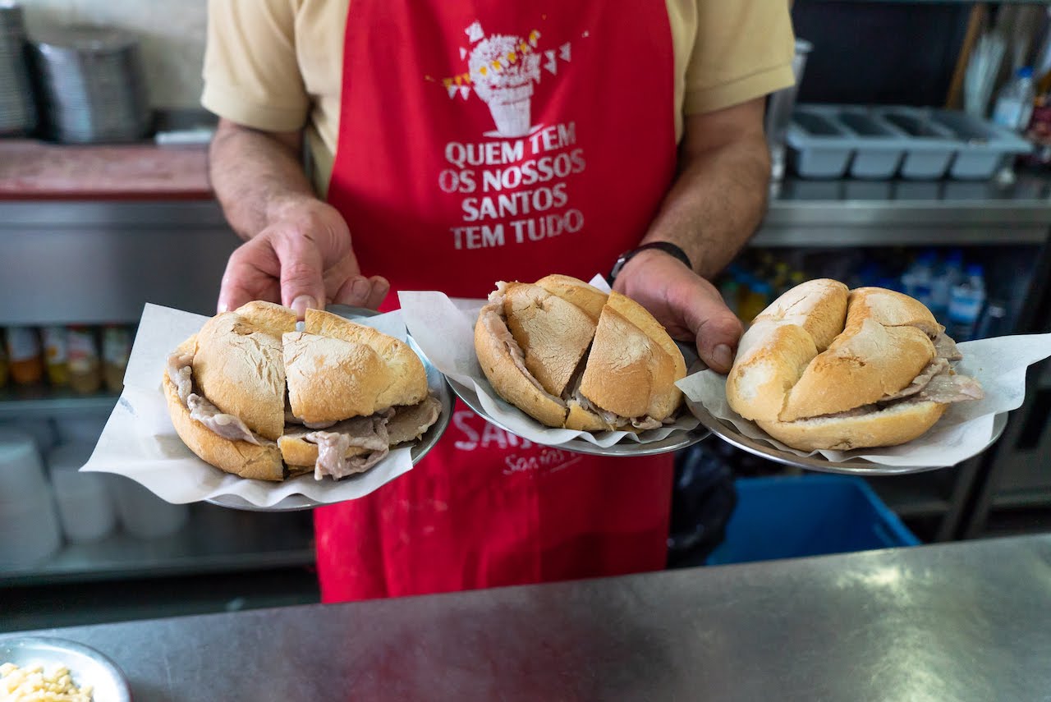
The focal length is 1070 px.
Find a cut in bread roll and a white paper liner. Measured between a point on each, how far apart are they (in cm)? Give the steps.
Cut in bread roll: at (314, 382), depth ≈ 50.9 cm
White paper liner: at (166, 452), depth ≈ 50.4 cm
Offset in the image plane ≈ 7.6 cm
Depth offset = 50.9 - 50.4 = 0.5 cm
Straight-line distance = √(offset in the image plane² + depth offset²) = √(7.6² + 0.5²) = 7.6 cm
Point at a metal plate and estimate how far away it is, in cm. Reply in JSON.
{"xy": [819, 461], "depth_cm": 51.3}
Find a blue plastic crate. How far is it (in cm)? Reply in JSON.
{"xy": [808, 519], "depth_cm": 113.3}
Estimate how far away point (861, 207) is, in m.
1.060
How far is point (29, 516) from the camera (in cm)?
110.7
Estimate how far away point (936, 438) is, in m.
0.526
